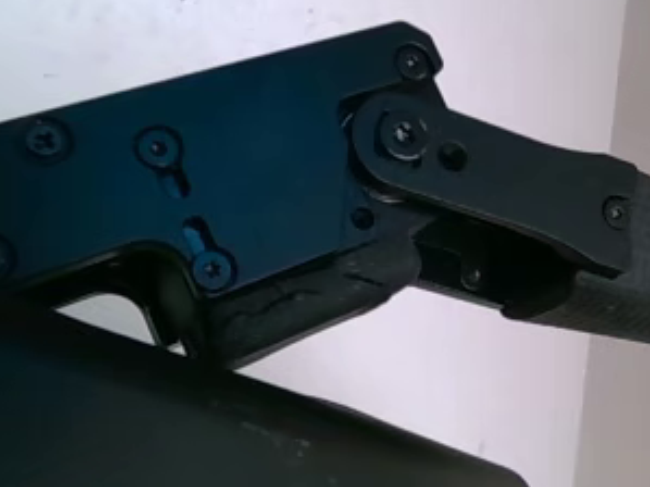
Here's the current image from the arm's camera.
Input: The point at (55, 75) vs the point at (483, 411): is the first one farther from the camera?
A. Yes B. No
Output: B. No
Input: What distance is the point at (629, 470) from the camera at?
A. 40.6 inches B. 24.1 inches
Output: B. 24.1 inches
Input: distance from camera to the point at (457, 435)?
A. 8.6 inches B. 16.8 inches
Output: B. 16.8 inches
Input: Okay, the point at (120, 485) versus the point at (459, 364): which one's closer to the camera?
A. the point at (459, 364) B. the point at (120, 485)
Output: B. the point at (120, 485)
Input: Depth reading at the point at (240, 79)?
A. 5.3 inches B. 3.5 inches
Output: B. 3.5 inches
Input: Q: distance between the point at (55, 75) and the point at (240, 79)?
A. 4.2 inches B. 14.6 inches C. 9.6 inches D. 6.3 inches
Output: D. 6.3 inches
